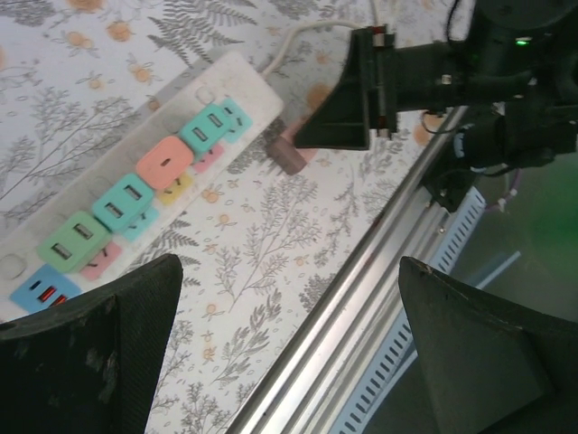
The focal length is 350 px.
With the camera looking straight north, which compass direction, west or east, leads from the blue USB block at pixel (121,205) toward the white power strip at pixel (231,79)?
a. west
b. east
b.
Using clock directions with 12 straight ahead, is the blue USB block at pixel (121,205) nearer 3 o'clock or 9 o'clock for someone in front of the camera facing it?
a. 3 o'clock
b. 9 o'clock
a.
